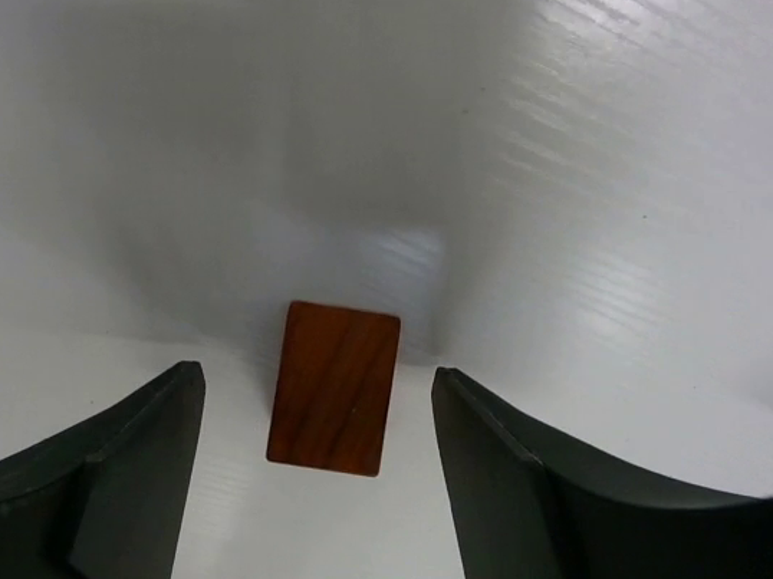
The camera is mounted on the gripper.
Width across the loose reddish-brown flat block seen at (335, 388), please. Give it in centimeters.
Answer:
2.9
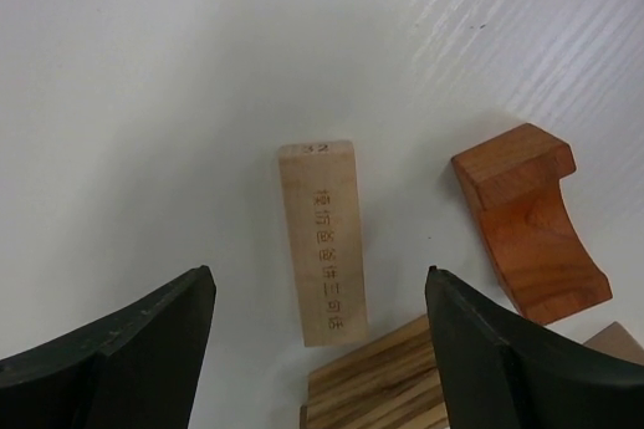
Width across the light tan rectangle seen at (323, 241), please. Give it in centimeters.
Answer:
2.5
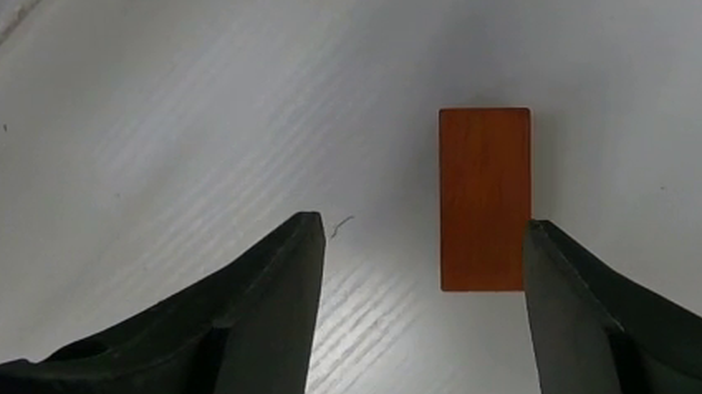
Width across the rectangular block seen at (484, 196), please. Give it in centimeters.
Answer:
3.0
